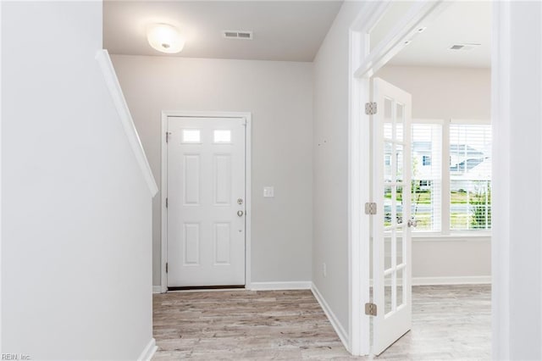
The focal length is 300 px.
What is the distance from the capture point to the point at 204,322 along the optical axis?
107 inches

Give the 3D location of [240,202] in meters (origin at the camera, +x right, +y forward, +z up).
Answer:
(-0.36, 3.62, -0.26)

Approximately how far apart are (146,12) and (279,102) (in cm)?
168

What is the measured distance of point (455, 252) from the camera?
3795mm

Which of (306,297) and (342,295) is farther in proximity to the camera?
(306,297)

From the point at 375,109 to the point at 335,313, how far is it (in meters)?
1.72

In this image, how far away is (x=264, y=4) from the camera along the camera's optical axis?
2.48 metres

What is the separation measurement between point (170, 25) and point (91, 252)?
7.46 feet

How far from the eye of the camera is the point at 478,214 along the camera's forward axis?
152 inches

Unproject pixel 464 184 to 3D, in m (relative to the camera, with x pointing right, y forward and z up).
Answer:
(2.48, 3.85, -0.05)

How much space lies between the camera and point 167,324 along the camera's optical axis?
8.71 ft

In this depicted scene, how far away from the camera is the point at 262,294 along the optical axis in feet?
11.3

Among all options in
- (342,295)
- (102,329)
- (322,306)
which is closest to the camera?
(102,329)

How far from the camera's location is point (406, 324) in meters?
2.50

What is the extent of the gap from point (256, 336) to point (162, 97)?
2.77m

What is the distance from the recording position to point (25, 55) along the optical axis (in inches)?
39.8

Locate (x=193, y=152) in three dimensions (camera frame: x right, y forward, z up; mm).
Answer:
(-924, 3578, 338)

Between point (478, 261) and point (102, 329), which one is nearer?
point (102, 329)

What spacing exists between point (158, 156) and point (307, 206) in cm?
188

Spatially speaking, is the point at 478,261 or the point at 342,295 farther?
the point at 478,261

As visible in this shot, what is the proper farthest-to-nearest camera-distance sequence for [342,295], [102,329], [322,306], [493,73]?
[322,306] → [342,295] → [102,329] → [493,73]

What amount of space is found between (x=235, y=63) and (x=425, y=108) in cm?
243

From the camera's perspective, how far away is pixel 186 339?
2.40m
